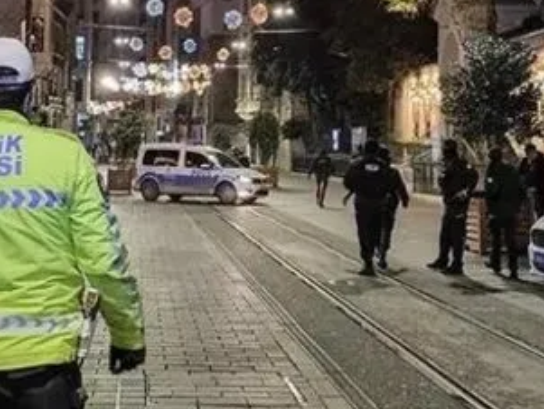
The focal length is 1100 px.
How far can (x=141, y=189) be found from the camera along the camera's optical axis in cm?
3165

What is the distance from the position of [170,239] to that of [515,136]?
9.26 m

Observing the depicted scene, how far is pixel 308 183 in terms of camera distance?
4784cm

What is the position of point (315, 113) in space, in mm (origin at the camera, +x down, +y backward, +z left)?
(-4666, -56092, -2205)

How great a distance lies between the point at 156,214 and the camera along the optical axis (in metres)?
26.3

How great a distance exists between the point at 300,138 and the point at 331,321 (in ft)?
167

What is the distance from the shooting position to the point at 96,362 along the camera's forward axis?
840 cm

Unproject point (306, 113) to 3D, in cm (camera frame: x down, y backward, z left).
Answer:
(-521, -6267, -195)

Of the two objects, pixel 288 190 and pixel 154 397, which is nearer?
pixel 154 397

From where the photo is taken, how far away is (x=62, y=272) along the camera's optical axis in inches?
130

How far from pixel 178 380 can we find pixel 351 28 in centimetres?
3499

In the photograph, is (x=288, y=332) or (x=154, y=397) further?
(x=288, y=332)

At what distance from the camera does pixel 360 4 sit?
4126 centimetres

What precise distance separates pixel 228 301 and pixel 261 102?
187 feet

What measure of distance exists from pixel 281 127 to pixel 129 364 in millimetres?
52623

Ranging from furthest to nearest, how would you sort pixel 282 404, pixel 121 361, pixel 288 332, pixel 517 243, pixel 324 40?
pixel 324 40, pixel 517 243, pixel 288 332, pixel 282 404, pixel 121 361

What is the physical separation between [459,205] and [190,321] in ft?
17.9

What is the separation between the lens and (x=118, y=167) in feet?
121

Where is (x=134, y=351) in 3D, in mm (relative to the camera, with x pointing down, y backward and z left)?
(456, -3411, 427)

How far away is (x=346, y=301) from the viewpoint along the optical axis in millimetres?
12298

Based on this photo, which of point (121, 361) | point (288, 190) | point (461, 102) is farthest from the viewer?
point (288, 190)

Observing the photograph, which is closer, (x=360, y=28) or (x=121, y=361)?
(x=121, y=361)

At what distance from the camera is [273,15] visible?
4970cm
